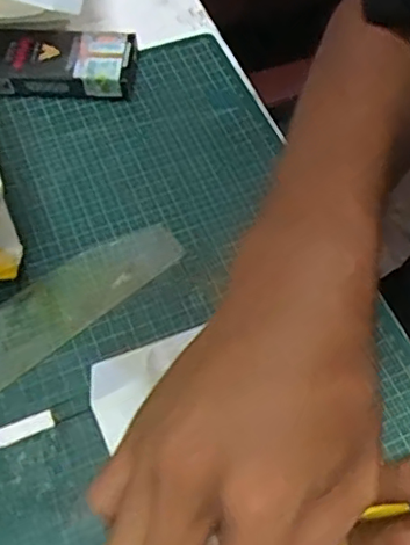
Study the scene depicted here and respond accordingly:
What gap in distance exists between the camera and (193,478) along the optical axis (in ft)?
0.643

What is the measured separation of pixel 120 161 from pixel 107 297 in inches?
3.85

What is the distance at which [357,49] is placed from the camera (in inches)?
13.10

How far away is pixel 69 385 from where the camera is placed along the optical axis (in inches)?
13.05

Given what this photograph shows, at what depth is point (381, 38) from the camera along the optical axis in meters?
0.323

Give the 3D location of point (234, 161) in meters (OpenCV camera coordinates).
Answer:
(0.019, -0.068, 0.406)

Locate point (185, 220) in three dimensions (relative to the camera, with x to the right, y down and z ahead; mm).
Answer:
(-11, -30, 383)

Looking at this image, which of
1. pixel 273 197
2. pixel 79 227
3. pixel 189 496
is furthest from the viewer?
pixel 79 227

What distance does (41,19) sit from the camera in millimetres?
446

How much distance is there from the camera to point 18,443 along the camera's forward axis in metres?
0.318

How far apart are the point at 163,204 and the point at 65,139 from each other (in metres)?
0.085

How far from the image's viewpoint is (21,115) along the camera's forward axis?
0.440 meters

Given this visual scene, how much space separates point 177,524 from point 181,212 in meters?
0.218

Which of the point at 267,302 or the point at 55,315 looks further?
the point at 55,315

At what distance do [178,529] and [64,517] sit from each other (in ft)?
0.374

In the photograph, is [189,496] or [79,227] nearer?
[189,496]

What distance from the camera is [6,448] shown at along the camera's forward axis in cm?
31.7

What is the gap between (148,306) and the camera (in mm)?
354

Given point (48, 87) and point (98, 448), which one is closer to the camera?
point (98, 448)

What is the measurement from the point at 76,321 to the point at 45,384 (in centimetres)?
3.6

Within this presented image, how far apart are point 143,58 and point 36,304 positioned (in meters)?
0.200

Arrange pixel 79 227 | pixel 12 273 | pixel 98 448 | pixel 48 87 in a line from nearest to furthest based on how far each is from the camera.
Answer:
1. pixel 98 448
2. pixel 12 273
3. pixel 79 227
4. pixel 48 87

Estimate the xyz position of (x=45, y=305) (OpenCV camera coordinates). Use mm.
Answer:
(-82, 18, 354)
